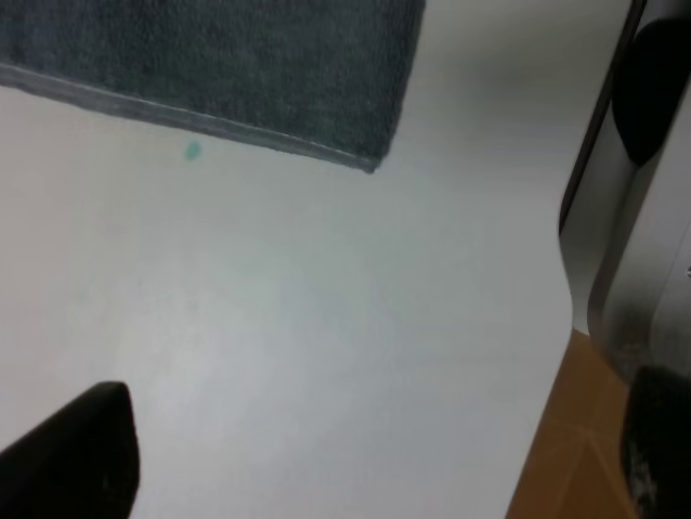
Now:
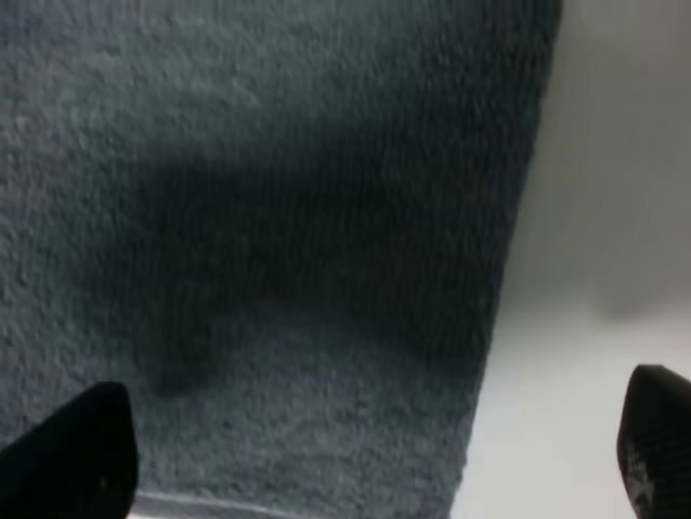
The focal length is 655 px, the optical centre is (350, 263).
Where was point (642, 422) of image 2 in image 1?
on the gripper
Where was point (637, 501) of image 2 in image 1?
on the gripper
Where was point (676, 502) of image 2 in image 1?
on the gripper
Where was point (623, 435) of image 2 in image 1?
on the gripper
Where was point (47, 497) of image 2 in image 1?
on the gripper
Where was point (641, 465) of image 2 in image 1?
on the gripper
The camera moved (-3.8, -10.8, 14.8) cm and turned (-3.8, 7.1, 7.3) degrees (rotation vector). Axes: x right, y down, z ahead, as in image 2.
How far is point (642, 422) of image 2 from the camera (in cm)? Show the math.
Match in image 1: it moves with the camera, so can't triangulate
Estimated depth ≈ 10.1 cm
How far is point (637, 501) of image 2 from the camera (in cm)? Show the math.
Match in image 1: it moves with the camera, so can't triangulate
Estimated depth ≈ 9.0 cm
